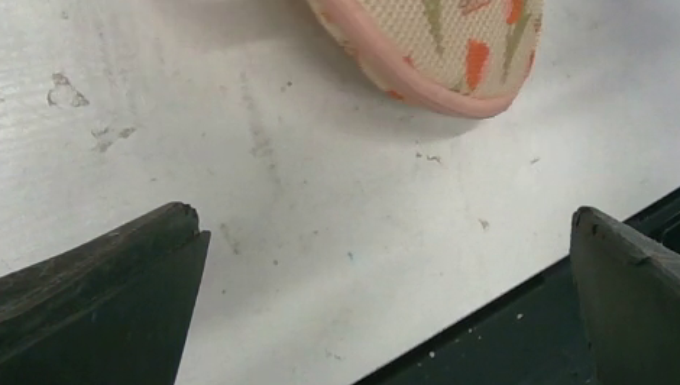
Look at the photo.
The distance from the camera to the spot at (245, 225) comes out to 25.5 centimetres.
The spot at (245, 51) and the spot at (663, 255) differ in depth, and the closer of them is the spot at (663, 255).
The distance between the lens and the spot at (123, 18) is 23.6 centimetres.
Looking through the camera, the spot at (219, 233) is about 25.0 centimetres away.
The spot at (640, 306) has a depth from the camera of 10.0 centimetres.
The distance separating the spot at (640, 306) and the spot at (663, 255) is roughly 1.0 centimetres.
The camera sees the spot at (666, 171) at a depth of 38.6 centimetres.
